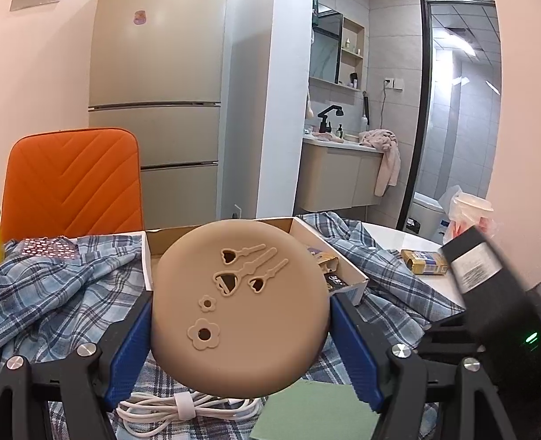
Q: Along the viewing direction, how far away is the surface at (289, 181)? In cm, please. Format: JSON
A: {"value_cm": 143.0}
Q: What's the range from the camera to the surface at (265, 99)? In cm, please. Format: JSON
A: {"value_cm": 120.0}
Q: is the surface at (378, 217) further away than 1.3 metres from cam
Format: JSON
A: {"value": true}
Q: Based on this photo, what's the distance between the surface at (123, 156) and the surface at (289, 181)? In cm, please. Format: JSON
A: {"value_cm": 104.7}
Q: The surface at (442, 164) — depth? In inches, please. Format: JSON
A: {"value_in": 113.5}
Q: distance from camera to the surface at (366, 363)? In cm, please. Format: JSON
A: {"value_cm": 7.2}
